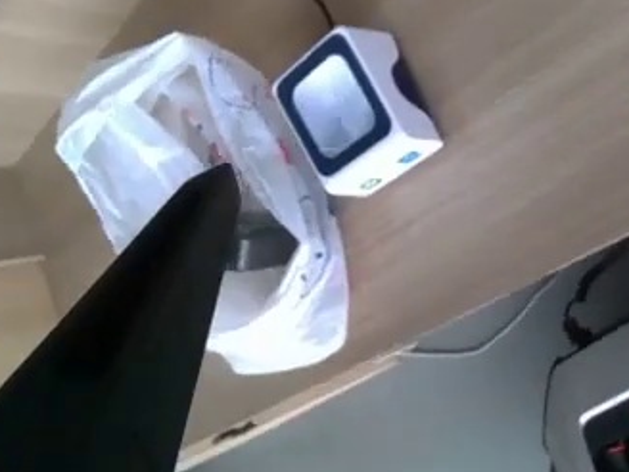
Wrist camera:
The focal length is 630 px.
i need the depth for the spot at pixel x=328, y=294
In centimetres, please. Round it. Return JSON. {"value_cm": 58}
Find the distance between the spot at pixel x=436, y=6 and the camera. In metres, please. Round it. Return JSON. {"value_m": 0.50}
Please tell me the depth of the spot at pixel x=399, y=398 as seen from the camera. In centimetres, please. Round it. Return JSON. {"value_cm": 142}
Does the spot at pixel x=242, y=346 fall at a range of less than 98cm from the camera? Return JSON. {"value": true}
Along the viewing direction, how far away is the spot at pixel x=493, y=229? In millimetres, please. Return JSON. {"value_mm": 482}
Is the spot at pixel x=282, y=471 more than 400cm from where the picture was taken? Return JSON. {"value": false}
